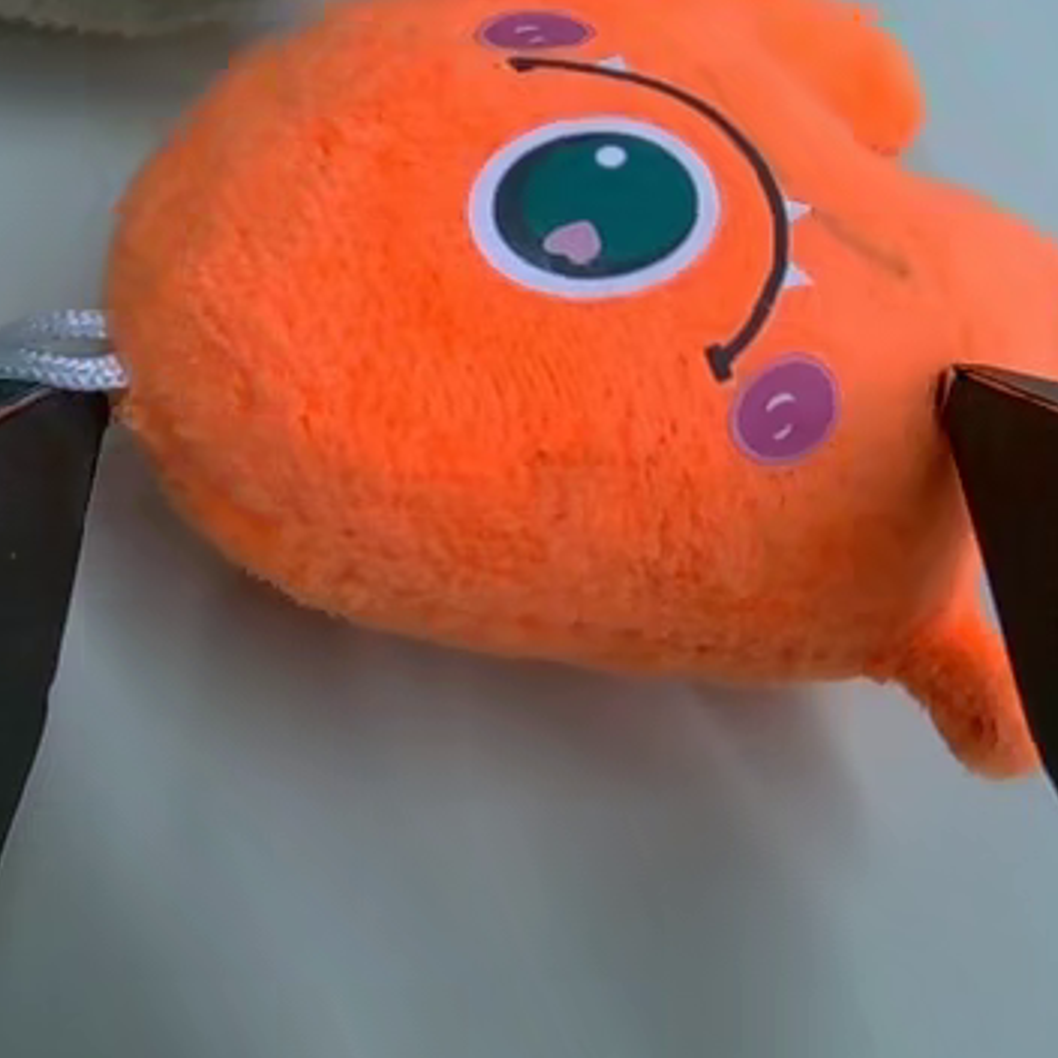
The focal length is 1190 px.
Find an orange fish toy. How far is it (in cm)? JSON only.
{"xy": [560, 344], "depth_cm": 9.6}
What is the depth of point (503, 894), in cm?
11.4
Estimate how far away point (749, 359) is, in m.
0.10
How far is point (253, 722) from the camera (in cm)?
11.4
